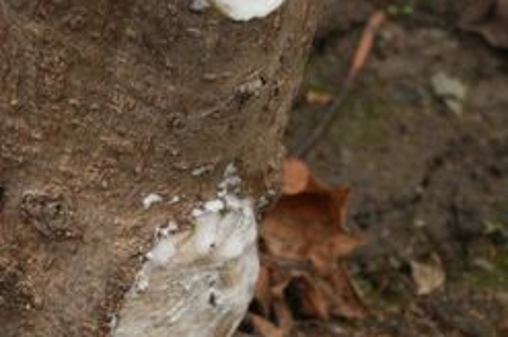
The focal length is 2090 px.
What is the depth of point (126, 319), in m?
0.52
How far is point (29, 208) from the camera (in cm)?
51.9
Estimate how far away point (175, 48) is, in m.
0.49
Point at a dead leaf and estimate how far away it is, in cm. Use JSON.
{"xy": [307, 249], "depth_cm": 71.3}
